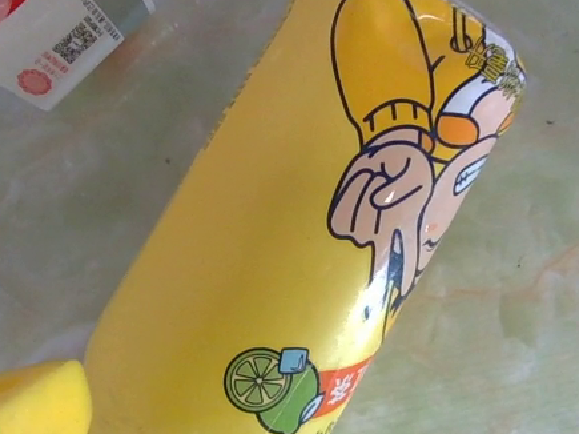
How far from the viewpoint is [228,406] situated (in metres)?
0.11

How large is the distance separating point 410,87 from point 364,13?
0.02 meters

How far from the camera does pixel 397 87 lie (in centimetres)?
10.8

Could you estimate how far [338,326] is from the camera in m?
0.11

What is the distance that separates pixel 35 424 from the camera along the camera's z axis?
0.09m

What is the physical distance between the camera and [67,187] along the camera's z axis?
18.5 cm

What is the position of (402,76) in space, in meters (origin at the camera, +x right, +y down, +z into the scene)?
(0.024, -0.030, 0.108)

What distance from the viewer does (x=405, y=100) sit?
0.11 meters

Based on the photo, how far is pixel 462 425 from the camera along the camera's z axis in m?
0.17

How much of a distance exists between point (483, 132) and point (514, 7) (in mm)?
102

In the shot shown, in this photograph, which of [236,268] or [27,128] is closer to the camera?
[236,268]

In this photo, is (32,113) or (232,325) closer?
(232,325)

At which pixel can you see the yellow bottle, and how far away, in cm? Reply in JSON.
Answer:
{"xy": [301, 260], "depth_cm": 11.0}

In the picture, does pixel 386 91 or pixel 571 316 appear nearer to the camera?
pixel 386 91

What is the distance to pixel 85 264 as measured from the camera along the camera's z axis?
0.601 ft

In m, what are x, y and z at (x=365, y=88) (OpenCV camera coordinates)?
(0.016, -0.027, 0.108)

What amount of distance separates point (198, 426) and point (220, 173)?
5.4 centimetres

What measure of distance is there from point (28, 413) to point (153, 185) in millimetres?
110
